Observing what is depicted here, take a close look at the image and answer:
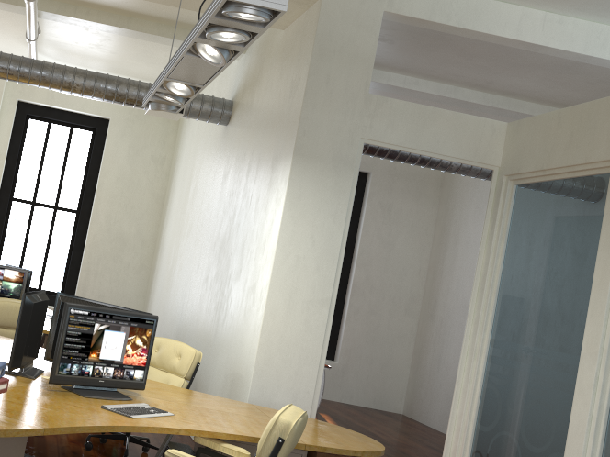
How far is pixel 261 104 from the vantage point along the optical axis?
27.8 ft

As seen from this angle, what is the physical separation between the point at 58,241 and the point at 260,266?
14515 millimetres

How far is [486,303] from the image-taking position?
293 inches

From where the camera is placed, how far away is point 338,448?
5.25 meters

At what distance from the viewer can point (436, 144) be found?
7.45 metres

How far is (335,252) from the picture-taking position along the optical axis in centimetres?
715

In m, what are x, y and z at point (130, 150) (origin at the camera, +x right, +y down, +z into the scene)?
(-2.85, -1.32, 13.45)

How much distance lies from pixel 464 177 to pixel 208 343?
717 centimetres

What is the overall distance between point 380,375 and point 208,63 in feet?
34.5

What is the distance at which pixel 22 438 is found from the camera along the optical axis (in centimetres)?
419

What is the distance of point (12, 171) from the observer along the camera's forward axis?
42.6 ft

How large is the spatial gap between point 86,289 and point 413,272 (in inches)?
221

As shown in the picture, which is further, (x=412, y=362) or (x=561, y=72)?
(x=412, y=362)

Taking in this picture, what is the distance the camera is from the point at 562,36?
784 centimetres

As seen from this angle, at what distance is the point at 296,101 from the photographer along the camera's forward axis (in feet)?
23.9

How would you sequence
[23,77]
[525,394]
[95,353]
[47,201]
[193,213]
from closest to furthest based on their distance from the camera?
1. [95,353]
2. [525,394]
3. [23,77]
4. [193,213]
5. [47,201]

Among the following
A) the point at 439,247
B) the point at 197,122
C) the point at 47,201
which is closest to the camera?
the point at 197,122

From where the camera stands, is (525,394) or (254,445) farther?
(525,394)

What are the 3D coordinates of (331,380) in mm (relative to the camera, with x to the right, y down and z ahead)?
(403, 2571, 14456)

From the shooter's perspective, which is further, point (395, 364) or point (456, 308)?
point (395, 364)

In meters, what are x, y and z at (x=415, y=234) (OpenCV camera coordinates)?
(1.81, 0.10, 14.98)

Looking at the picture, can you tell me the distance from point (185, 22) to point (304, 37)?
7.70ft

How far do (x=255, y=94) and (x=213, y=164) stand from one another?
1.66 metres
